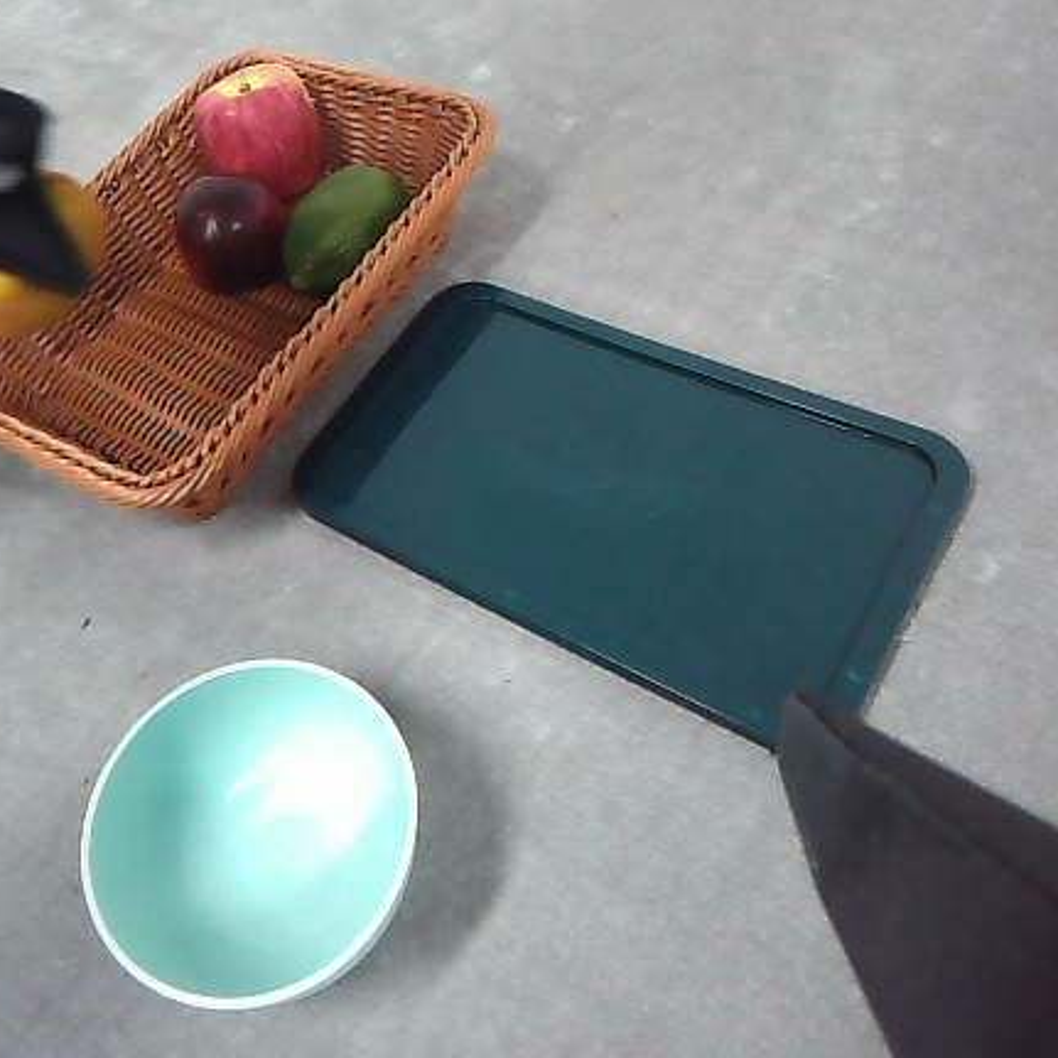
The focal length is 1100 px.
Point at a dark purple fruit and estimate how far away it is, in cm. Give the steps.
Location: (231, 231)
Endpoints: (231, 175), (231, 293)
Size in the image = 293 - 175 = 118 px
Actual size ~ 6.1 cm
Distance = focal length * actual size / size in the image = 1100 * 6.1 / 118 = 56.9 cm
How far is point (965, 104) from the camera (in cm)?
60.2
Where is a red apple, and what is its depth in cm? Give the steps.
Location: (258, 123)
Endpoints: (204, 167), (316, 111)
Size in the image = sqrt((316 - 204)**2 + (167 - 111)**2) = 125 px
Actual size ~ 6.9 cm
Distance = focal length * actual size / size in the image = 1100 * 6.9 / 125 = 60.7 cm
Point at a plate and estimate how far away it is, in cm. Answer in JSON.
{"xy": [639, 494], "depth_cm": 49.0}
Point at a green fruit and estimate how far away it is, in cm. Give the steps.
Location: (344, 224)
Endpoints: (287, 283), (382, 167)
Size in the image = sqrt((382 - 287)**2 + (283 - 167)**2) = 150 px
Actual size ~ 7.7 cm
Distance = focal length * actual size / size in the image = 1100 * 7.7 / 150 = 56.5 cm
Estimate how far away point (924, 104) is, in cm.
60.8
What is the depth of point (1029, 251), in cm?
53.4
